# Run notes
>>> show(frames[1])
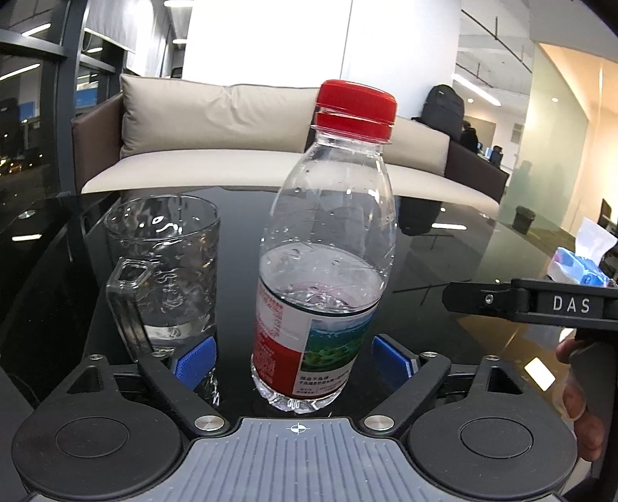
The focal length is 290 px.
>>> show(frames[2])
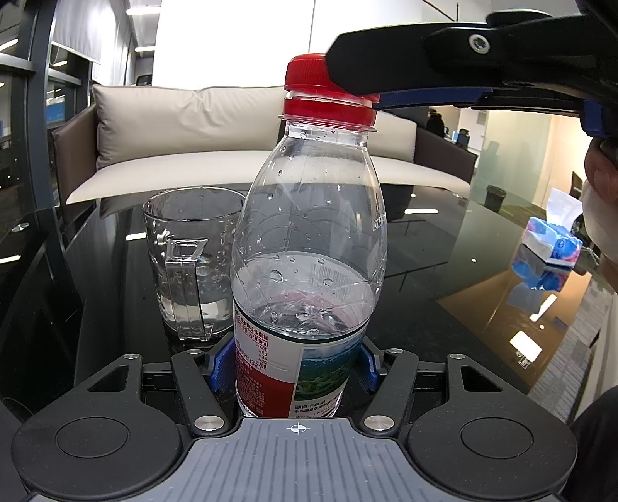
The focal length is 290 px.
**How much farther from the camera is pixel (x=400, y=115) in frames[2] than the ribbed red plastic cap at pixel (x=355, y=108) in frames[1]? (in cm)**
165.3 cm

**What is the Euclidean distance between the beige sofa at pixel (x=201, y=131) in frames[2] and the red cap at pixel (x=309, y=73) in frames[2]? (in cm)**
132.8 cm

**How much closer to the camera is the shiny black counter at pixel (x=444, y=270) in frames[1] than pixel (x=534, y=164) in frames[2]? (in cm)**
177.8 cm

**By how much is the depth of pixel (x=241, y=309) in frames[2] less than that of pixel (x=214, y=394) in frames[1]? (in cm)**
7.0 cm

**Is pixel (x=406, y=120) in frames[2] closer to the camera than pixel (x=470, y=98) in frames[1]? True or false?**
True

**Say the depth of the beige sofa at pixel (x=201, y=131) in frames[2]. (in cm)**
117.9 cm

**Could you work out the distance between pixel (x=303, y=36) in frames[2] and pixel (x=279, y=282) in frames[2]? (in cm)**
192.7 cm

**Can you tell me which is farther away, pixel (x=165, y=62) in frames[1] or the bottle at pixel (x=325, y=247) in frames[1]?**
Pixel (x=165, y=62) in frames[1]

